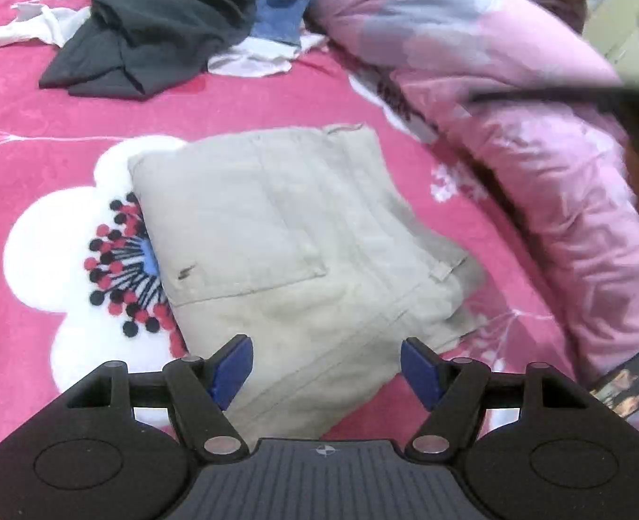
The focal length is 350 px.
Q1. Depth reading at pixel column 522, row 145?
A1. 35.8 cm

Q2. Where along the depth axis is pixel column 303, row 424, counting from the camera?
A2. 18.3 cm

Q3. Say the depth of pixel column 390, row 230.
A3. 27.1 cm

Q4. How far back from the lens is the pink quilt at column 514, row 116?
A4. 36.3 cm

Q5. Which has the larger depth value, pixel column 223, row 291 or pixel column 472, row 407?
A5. pixel column 223, row 291

